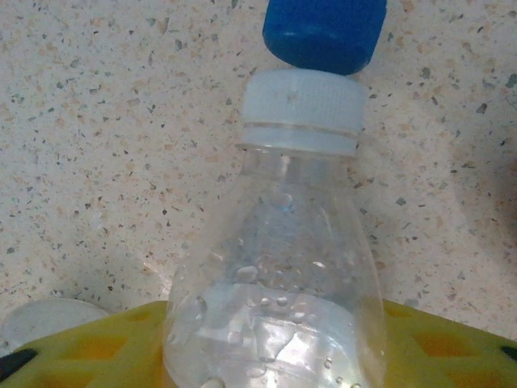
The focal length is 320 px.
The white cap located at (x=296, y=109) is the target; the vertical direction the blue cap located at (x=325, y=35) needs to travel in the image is down.
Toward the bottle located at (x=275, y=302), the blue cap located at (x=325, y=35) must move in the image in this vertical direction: down.
